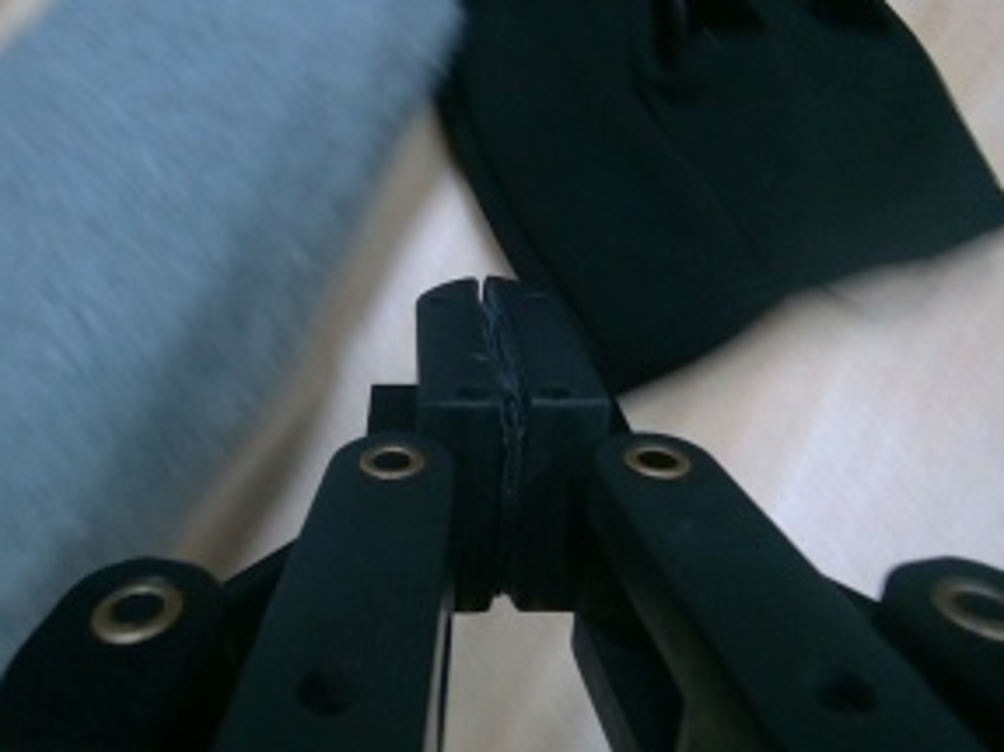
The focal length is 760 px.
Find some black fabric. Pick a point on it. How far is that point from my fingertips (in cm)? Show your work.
Where the fingertips would meet: at (498, 370), depth ~ 11.2 cm
Black fabric: at (715, 152), depth ~ 14.8 cm
Forward = object depth - fingertip depth = 14.8 - 11.2 = 3.6 cm
Right of the fingertips ~ 4.6 cm
Down from the fingertips ~ -4.2 cm
Straight-line distance = sqrt(forward**2 + right**2 + down**2) = sqrt(3.6**2 + 4.6**2 + (-4.2)**2) = 7.2 cm
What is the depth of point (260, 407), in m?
0.145
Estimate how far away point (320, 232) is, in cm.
15.4
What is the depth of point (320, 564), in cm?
6.3
